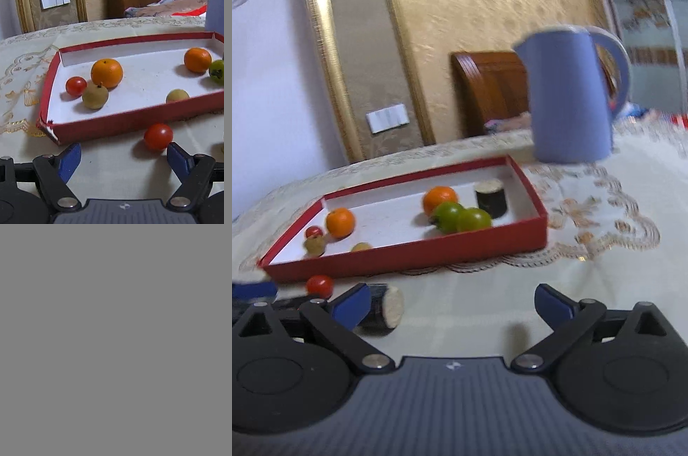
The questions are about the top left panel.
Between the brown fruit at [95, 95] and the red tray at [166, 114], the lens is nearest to the red tray.
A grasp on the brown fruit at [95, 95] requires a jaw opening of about 2.8 cm.
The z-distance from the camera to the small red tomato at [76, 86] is 23.4 cm.
